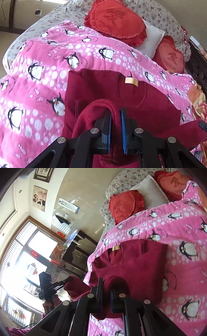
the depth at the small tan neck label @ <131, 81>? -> around 12.4 in
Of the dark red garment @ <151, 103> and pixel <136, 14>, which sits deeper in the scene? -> pixel <136, 14>
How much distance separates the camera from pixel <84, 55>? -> around 12.5 in
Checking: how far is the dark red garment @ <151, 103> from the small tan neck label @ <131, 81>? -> around 4.1 in
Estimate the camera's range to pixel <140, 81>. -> around 13.3 in
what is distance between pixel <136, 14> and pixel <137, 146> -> around 29.9 in
